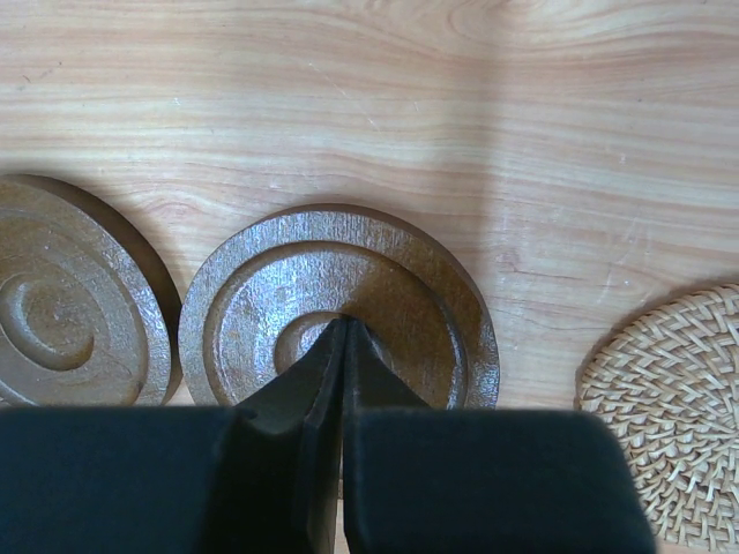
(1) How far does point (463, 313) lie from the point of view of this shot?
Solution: Roughly 14 centimetres.
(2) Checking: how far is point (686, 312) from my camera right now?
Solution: Roughly 13 centimetres.
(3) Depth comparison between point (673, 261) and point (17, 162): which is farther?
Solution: Point (17, 162).
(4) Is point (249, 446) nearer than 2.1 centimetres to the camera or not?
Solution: No.
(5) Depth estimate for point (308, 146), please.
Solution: Roughly 14 centimetres.
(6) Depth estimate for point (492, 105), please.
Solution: Roughly 12 centimetres.
